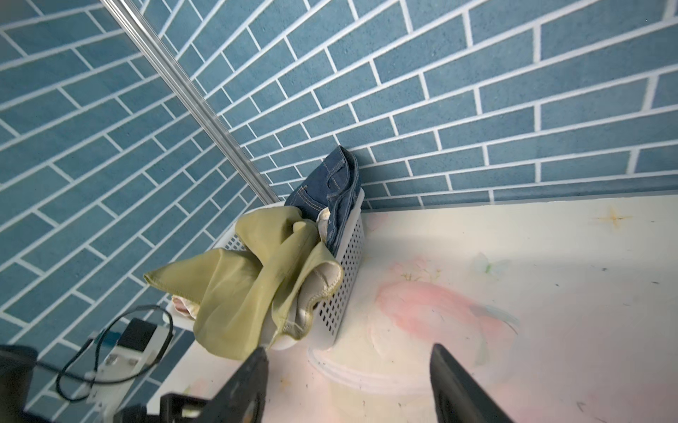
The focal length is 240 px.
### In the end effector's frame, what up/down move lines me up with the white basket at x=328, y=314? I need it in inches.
The TCP, moving up or down in gripper coordinates to center on the white basket at x=328, y=314, needs to go 6.9in down.

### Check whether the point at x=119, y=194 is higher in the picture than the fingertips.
Yes.

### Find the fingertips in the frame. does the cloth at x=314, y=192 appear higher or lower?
In the frame, the cloth at x=314, y=192 appears higher than the fingertips.

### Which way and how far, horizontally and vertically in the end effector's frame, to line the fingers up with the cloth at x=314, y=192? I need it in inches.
The alignment correction needed for the cloth at x=314, y=192 in the gripper's frame is 2.1in to the left and 3.0in down.

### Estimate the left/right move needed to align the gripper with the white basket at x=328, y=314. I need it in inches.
The left/right gap between the gripper fingers and the white basket at x=328, y=314 measures 0.8in to the left.

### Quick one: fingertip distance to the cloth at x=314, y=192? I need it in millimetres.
Straight-line range from the fingertips to the cloth at x=314, y=192: 386mm.

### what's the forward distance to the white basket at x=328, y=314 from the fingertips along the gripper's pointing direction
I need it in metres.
The remaining forward travel before the fingers are even with the white basket at x=328, y=314 is 0.184m.

